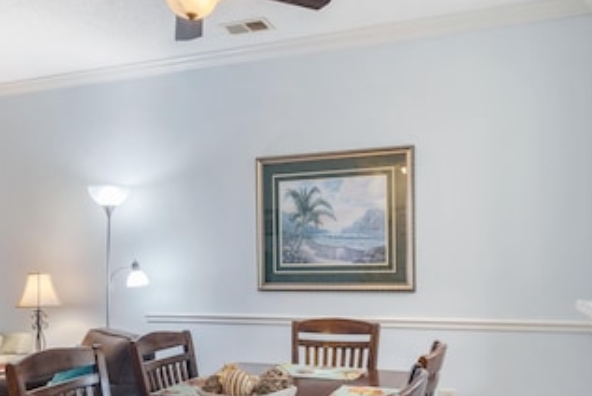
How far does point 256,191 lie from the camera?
12.8ft

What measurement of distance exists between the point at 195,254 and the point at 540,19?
2473 millimetres

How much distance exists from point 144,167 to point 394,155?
1.74 metres

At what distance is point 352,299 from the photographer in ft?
12.0

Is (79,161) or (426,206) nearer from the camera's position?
(426,206)

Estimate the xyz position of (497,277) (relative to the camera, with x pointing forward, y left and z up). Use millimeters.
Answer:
(3415, -1128, -458)

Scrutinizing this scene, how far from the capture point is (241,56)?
4.04 meters

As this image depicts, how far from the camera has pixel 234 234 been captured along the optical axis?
156 inches

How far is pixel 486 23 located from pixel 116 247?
277cm

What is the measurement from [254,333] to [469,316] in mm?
1333

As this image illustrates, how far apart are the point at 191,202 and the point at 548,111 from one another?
7.31 feet

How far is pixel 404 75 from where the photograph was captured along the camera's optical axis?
3.71 meters

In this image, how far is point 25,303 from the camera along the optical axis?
408cm

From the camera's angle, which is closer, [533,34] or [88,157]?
[533,34]

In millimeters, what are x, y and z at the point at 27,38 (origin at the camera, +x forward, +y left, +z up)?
(3732, 1649, 961)

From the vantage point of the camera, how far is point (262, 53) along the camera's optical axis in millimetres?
3993

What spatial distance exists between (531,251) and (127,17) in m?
2.58

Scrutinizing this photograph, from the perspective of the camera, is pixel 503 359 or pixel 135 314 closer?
pixel 503 359

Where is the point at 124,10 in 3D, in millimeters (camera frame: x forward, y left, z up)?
(3359, 938, 1000)

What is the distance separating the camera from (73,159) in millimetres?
4444

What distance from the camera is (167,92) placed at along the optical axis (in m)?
4.23
